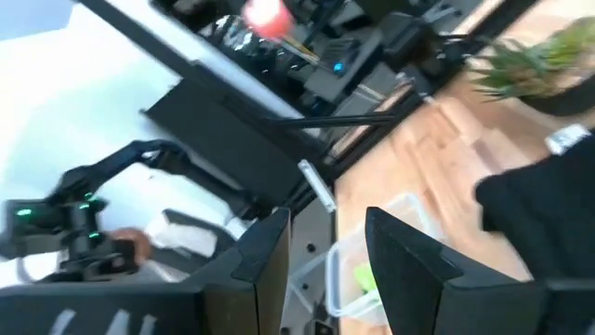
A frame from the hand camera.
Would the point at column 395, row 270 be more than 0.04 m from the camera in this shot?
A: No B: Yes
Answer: B: Yes
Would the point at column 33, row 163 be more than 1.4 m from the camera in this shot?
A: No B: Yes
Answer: B: Yes
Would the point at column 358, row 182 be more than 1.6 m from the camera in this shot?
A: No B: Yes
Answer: A: No
